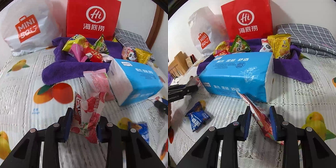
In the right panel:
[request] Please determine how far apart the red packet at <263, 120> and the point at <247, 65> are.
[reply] 8.7 cm
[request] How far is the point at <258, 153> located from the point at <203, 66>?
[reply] 30.6 cm
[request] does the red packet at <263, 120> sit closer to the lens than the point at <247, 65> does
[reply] Yes
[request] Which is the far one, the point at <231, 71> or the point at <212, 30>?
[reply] The point at <212, 30>
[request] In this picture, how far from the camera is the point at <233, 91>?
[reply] 14.2 cm
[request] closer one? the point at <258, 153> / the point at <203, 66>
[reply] The point at <258, 153>
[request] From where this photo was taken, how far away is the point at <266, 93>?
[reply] 12.2 cm
